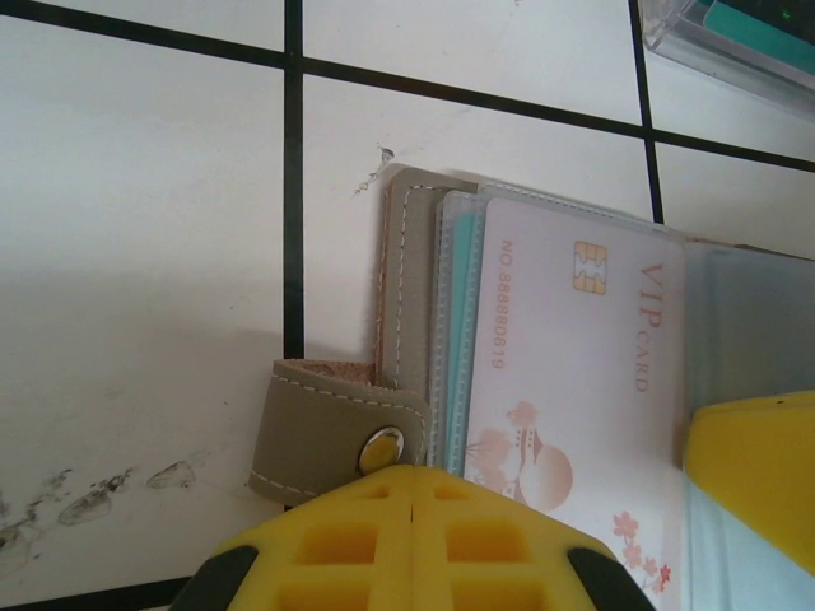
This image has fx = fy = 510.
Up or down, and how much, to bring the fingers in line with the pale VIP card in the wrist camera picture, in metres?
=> up: 0.008 m
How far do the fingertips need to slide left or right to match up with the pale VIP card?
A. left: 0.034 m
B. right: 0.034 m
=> B.
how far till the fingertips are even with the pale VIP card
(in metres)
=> 0.017 m
